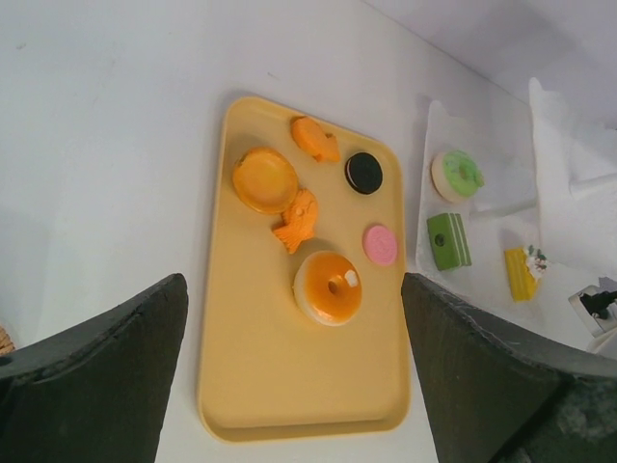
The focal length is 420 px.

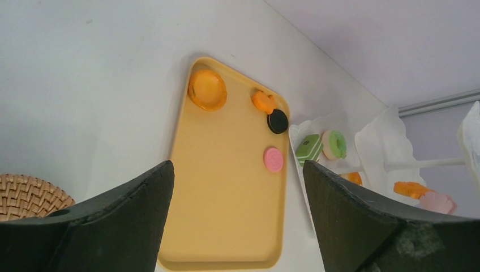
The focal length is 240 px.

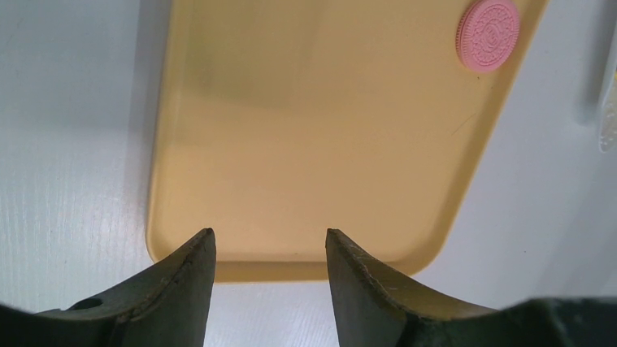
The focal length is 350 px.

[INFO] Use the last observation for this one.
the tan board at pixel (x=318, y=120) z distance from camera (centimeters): 21.0
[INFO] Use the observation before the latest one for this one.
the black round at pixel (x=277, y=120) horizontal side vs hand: right
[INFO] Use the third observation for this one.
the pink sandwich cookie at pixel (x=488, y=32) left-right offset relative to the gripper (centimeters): right by 13.9
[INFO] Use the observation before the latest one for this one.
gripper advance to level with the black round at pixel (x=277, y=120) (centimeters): 23.7
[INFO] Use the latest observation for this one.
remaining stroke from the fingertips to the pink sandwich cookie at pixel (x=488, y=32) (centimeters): 13.8
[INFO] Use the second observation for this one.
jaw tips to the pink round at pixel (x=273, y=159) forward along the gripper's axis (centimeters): 16.9
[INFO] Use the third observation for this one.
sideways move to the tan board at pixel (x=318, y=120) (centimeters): right by 2.9
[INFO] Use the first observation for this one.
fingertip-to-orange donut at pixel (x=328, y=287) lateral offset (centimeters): right by 2.9
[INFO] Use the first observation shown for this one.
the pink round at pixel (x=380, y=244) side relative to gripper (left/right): right
